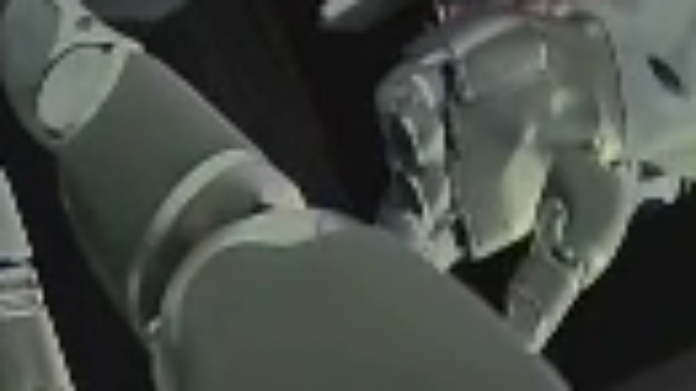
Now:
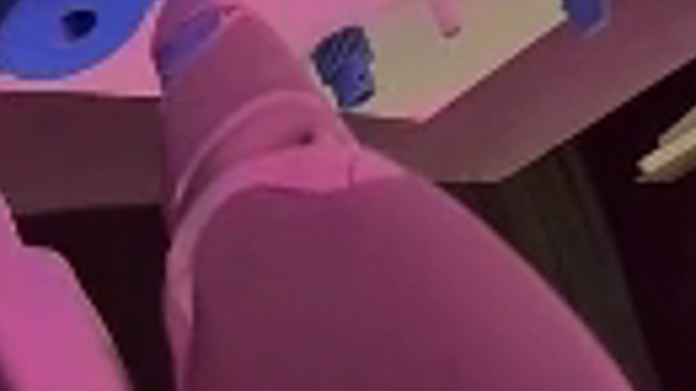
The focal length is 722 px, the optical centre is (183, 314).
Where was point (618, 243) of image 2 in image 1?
[310, 89]
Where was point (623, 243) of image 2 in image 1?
[315, 90]
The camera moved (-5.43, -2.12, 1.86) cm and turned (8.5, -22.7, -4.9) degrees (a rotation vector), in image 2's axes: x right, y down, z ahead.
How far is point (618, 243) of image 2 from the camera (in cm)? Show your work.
Match in image 1: (310, 89)
Lens distortion: too large to triangulate
Depth by eye ≈ 243.2 cm
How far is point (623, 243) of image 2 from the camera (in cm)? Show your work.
Match in image 1: (315, 90)
Lens distortion: too large to triangulate
Depth by eye ≈ 242.2 cm
